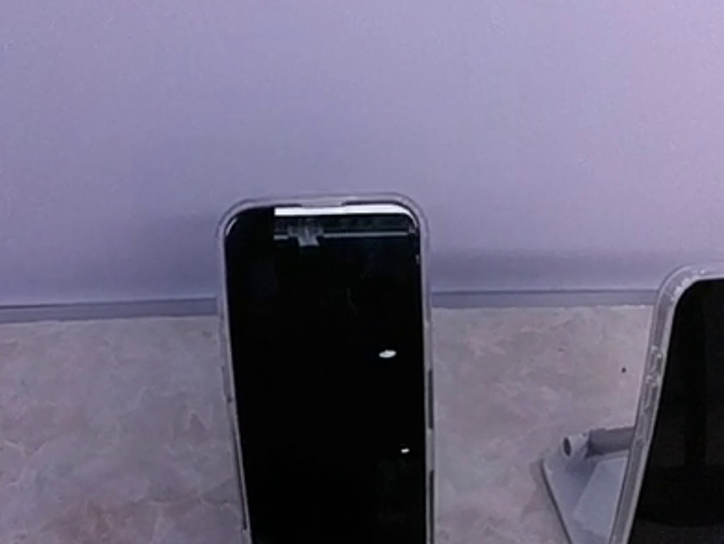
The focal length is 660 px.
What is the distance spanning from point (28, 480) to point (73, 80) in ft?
0.753

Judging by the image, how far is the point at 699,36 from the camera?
0.359 meters

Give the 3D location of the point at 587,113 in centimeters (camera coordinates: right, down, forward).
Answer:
(14.3, -10.3, 39.3)

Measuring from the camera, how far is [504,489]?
0.336 m

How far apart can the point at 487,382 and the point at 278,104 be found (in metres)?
0.210

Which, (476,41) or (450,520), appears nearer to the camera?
(450,520)

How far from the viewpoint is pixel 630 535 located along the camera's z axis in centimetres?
24.9

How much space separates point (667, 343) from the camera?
0.220m

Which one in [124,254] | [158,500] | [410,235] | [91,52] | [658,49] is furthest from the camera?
[124,254]

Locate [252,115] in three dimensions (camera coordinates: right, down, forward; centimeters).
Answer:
(-6.4, -9.3, 37.7)

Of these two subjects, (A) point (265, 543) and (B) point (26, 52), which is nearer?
(A) point (265, 543)

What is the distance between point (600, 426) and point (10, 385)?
0.369 m

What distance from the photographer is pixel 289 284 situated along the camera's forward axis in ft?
0.746

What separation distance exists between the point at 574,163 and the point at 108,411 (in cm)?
33.4

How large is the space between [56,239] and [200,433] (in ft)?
0.579

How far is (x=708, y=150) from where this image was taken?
0.415 m

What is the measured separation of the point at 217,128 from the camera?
1.247 ft

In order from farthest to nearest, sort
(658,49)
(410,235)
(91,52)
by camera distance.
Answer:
1. (658,49)
2. (91,52)
3. (410,235)

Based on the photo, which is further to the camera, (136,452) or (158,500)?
(136,452)

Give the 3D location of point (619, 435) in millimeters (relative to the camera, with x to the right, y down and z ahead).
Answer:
(140, 87, 328)

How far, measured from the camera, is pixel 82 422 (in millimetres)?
353

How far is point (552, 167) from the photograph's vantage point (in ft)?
1.370

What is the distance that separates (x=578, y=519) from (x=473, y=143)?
0.762 feet
